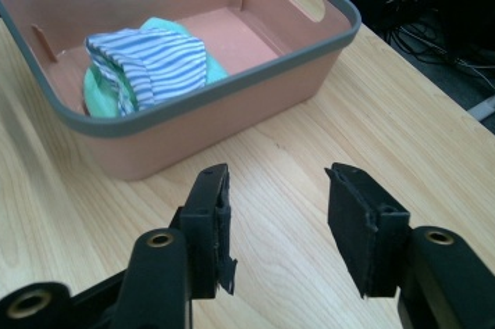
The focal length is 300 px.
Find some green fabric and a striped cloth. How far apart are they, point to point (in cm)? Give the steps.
Green fabric: pixel (99, 96), depth ≈ 28.0 cm
Striped cloth: pixel (149, 60), depth ≈ 29.2 cm
Gap in the image plane ≈ 5.7 cm
Depth gap = 29.2 − 28.0 = 1.2 cm
Total distance = √(gap in the image plane² + depth gap²) = √(5.7² + 1.2²) = 5.8 cm
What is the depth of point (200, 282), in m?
0.074
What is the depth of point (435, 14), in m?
1.804
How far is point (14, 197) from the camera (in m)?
0.232
